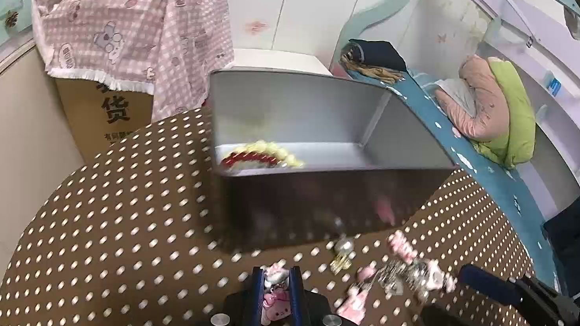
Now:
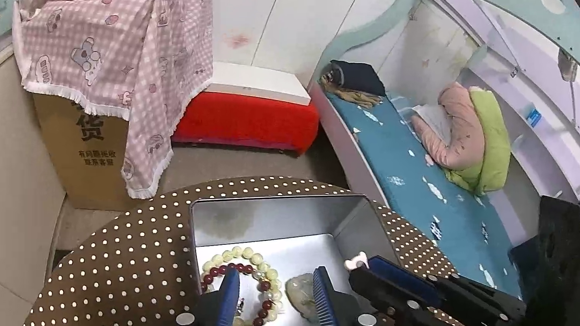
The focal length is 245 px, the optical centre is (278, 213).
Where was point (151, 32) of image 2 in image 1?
[170, 10]
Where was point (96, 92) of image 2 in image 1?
[120, 69]
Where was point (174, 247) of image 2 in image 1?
[193, 147]
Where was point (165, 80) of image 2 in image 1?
[187, 58]
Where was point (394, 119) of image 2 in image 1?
[418, 94]
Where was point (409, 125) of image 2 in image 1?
[434, 99]
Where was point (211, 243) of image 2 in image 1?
[232, 137]
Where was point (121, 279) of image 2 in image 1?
[134, 176]
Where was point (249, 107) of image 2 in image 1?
hidden
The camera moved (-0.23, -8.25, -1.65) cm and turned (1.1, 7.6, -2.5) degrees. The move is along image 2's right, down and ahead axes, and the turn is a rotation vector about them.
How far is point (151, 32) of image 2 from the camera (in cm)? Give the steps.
Match in image 1: (170, 10)
Lens distortion: too large to triangulate
Depth ≈ 37.7 cm
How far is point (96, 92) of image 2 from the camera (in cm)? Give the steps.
Match in image 1: (120, 69)
Lens distortion: too large to triangulate
Depth ≈ 40.6 cm
